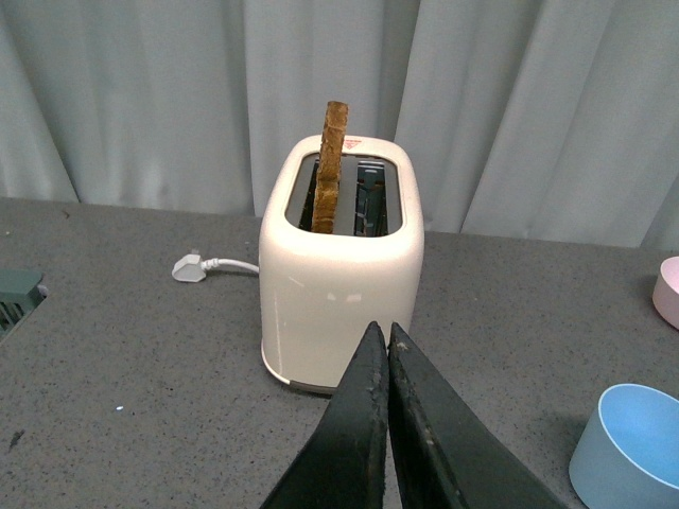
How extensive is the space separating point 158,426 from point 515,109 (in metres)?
0.503

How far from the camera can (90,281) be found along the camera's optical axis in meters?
0.501

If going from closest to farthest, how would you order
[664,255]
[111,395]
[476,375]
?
[111,395]
[476,375]
[664,255]

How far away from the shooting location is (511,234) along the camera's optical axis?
62.3 cm

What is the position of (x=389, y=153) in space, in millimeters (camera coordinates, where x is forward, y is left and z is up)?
(427, -51, 109)

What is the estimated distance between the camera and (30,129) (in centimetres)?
56.6

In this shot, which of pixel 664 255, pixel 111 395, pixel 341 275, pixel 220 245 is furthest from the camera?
pixel 664 255

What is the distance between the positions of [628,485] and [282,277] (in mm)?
270

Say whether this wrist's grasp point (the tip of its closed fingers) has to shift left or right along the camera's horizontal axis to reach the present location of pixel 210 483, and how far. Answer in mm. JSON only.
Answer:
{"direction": "left", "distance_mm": 106}

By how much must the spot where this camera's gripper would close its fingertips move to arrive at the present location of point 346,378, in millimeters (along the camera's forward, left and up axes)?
(-23, 8, 0)

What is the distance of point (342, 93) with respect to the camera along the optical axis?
1.701 feet

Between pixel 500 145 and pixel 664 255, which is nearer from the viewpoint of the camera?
pixel 500 145

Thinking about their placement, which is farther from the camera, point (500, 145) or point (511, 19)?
point (500, 145)

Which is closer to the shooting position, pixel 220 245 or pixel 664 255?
pixel 220 245

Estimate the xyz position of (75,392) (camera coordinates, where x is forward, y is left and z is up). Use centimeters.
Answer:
(37.8, 23.7, -11.9)

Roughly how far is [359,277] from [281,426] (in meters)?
0.156

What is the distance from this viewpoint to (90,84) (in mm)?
541

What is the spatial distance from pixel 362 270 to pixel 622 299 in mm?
411

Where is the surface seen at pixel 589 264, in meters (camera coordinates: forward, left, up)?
(0.584, -0.348, -0.005)

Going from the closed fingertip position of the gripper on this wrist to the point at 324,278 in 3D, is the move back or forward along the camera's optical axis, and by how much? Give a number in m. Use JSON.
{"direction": "forward", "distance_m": 0.202}

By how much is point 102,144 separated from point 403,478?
2.136 feet

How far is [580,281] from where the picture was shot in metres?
0.551

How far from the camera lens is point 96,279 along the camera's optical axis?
0.506 metres

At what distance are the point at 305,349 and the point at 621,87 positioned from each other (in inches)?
18.68

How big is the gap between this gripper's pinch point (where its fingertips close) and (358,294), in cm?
20.8

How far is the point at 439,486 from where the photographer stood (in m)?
0.062

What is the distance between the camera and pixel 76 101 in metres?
0.557
